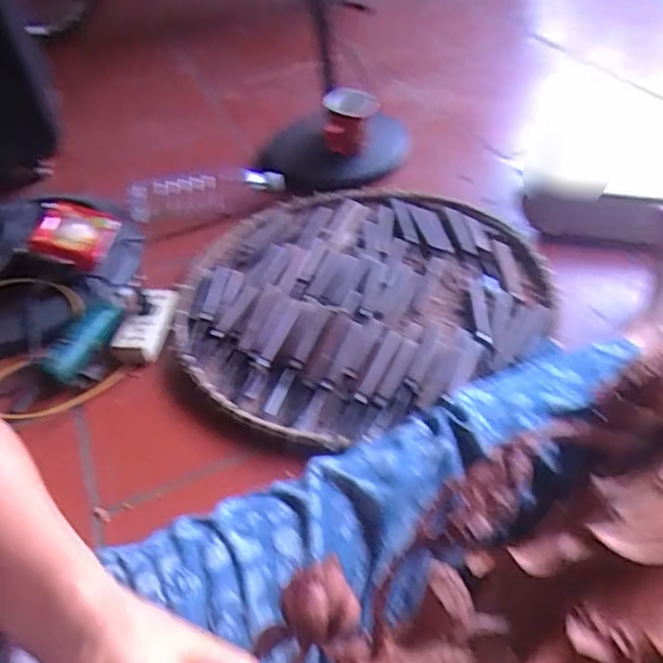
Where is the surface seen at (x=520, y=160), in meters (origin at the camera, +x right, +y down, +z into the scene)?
(0.349, -0.316, 1.125)

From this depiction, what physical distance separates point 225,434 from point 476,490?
1.359ft

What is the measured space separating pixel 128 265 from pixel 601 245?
0.70m

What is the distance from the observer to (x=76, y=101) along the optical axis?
56.90 inches

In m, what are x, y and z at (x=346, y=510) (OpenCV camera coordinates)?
(0.012, 0.143, 0.488)

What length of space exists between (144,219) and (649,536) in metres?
0.89

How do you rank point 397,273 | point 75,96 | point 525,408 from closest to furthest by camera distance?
point 525,408 < point 397,273 < point 75,96

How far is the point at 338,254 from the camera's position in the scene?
2.958ft

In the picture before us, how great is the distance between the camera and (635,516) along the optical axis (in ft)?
1.23

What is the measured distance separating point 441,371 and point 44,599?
52.8 cm

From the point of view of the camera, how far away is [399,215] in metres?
0.98

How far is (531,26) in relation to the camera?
3.787 feet

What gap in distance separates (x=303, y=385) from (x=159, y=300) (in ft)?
0.85

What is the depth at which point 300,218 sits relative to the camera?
0.99m

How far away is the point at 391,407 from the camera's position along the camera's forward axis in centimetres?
71.8

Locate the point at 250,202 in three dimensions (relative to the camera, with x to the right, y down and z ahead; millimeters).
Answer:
(-136, -218, 1025)

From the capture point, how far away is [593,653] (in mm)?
332

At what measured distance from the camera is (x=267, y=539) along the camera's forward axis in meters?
0.46

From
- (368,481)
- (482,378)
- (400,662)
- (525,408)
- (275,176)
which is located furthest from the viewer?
(275,176)

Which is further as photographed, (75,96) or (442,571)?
(75,96)

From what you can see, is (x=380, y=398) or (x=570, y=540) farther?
(x=380, y=398)

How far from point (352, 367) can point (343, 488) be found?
271 mm

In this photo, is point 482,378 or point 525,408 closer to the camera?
point 525,408
